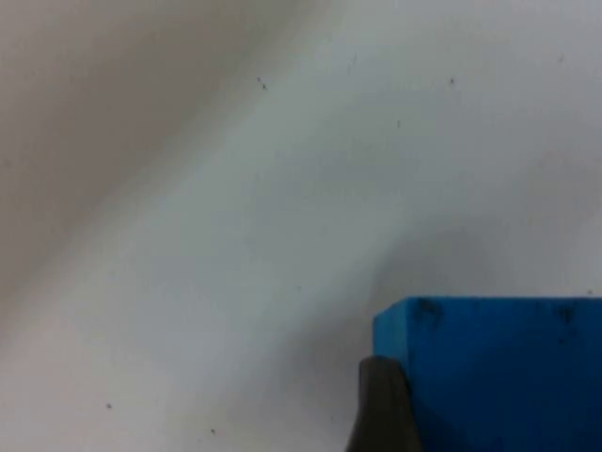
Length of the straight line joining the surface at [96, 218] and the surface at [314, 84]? 7.8 centimeters.
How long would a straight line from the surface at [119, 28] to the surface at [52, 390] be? 11.0 centimeters.
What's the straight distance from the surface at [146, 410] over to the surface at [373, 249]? 7.8 centimeters.
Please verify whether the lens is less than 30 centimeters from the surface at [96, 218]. Yep.
